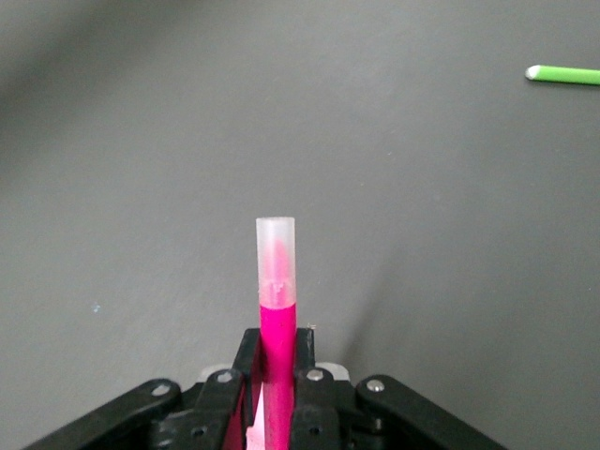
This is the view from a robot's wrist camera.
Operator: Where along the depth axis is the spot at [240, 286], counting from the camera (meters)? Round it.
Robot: 0.36 meters.
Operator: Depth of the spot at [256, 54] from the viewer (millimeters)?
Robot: 444 millimeters.
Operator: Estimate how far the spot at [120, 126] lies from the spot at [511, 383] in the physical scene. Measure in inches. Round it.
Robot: 19 inches.
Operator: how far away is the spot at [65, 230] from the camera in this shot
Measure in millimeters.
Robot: 371 millimeters.
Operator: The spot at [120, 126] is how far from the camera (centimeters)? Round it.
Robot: 41 centimeters.
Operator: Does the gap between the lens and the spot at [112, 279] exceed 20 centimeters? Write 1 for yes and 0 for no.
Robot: 1
